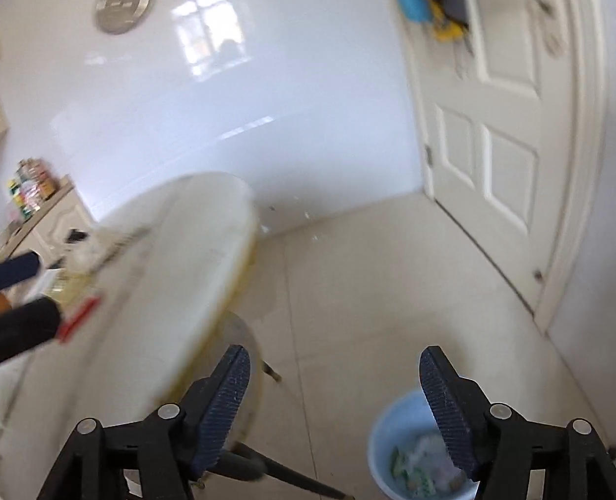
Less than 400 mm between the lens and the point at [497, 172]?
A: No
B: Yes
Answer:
A
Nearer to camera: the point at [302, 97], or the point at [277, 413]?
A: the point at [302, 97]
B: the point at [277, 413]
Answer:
B
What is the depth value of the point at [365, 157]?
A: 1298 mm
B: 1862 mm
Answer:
A
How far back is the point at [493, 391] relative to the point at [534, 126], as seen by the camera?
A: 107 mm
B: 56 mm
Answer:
A
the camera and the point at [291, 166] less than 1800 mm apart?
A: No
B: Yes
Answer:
B
